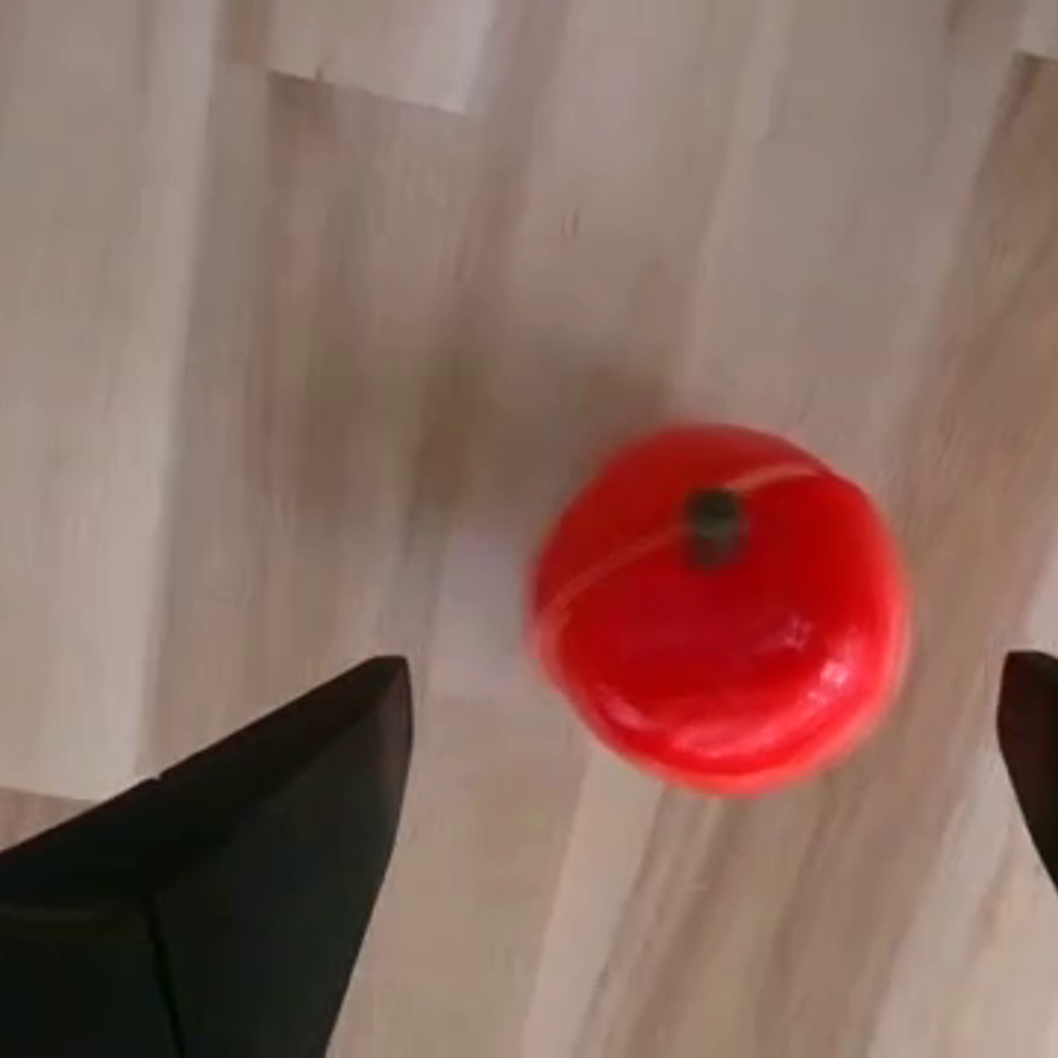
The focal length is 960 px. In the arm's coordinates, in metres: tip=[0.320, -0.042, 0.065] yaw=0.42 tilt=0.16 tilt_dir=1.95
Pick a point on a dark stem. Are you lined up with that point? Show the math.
Dark stem: at (712, 524)
Going straight down, the gripper lands at: (700, 636)
Offset right in the picture ≈ 0.001 m
Offset up in the picture ≈ 0.016 m
Picture right, in the arm's axes = (cos(yaw), sin(yaw)) = (cos(0.42), sin(0.42)) = (0.913, 0.408)
Picture up, in the arm's axes = (-sin(yaw), cos(yaw)) = (-0.408, 0.913)
Move = offset right × picture right + offset up × picture up = 0.001 × (0.913, 0.408) + 0.016 × (-0.408, 0.913) = (-0.006, 0.015) m
Goal = tip + move = (0.320, -0.042) + (-0.006, 0.015) = (0.314, -0.027) m
Distance to move = √((-0.006)² + 0.015²) = 0.016 m
Lined up (within 0.02 m)? 0.016 < 0.02, so yes
